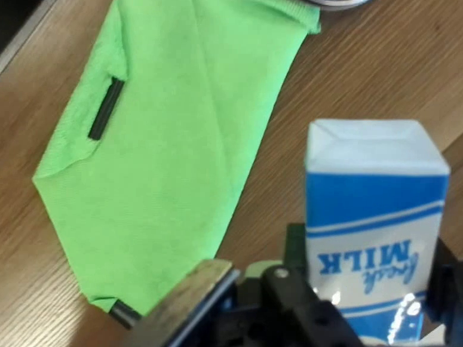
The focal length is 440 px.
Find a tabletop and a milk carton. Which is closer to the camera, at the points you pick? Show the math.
Tabletop: pixel (399, 65), depth ≈ 33.2 cm
Milk carton: pixel (373, 226), depth ≈ 12.7 cm
Compare the depths: 12.7 < 33.2
Closer: milk carton
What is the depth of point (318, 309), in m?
0.099
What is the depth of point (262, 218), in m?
0.379
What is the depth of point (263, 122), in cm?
32.6
